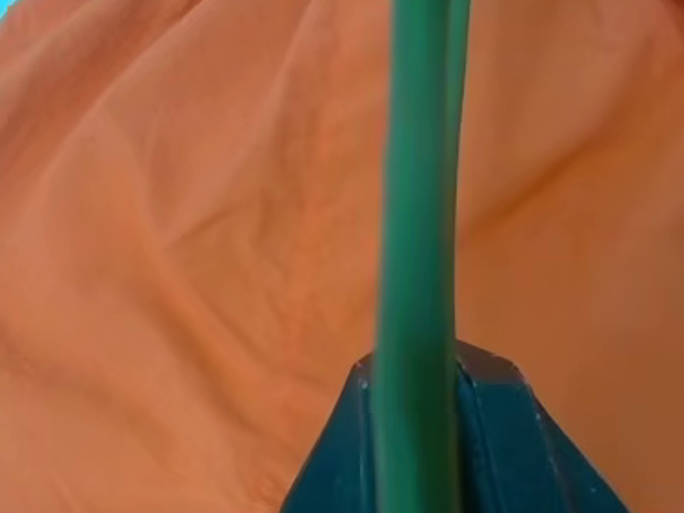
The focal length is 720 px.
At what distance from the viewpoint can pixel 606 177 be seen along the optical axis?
194 millimetres

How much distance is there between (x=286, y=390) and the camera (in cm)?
19.9

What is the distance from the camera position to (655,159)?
190 millimetres

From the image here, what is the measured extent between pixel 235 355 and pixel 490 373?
0.469ft

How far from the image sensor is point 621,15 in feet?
0.691

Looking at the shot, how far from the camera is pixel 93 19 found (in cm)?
28.5

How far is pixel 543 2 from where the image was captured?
0.723 feet

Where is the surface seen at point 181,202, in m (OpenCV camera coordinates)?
(-0.050, -0.017, 0.230)

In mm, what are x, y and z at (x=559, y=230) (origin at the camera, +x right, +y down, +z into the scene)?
(58, -7, 193)

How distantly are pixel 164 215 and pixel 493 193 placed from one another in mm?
101

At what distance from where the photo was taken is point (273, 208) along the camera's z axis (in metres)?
0.219

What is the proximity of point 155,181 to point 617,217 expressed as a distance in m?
0.140

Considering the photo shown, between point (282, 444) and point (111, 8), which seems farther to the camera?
point (111, 8)

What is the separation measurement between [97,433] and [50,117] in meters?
0.125

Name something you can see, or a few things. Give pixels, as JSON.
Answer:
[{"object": "wire", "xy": [415, 253]}]

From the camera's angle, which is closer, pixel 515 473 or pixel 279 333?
pixel 515 473

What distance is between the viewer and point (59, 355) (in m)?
0.226

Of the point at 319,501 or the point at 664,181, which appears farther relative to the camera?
the point at 664,181
